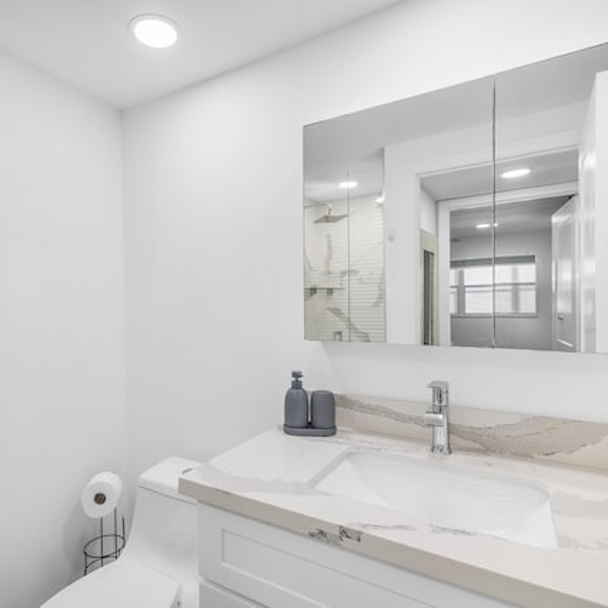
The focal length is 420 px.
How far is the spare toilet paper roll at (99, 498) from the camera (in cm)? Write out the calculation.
Edge pixels: (101, 471), (101, 518)
Real size ≈ 18.3 cm
Size in pixels = 518 - 471 = 47 px
Distance = focal length × real size / size in pixels = 420 × 18.3 / 47 = 163.5 cm
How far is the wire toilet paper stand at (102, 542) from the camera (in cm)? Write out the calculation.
Edge pixels: (122, 515), (87, 575)
Real size ≈ 31.3 cm
Size in pixels = √((122 - 87)² + (575 - 515)²) = 69 px
Distance = focal length × real size / size in pixels = 420 × 31.3 / 69 = 190.5 cm
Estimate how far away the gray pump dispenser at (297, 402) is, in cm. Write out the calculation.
Edge pixels: (296, 370), (296, 434)
Real size ≈ 20.9 cm
Size in pixels = 434 - 370 = 64 px
Distance = focal length × real size / size in pixels = 420 × 20.9 / 64 = 137.2 cm
